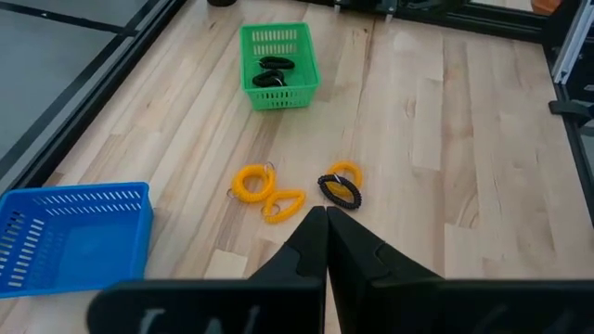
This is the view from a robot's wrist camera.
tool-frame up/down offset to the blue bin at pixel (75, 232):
down: 14.3 centimeters
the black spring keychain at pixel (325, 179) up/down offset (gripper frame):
down: 9.3 centimeters
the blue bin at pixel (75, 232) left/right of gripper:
left
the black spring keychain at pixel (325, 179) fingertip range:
29.1 centimeters
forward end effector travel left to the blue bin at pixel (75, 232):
22.1 centimeters
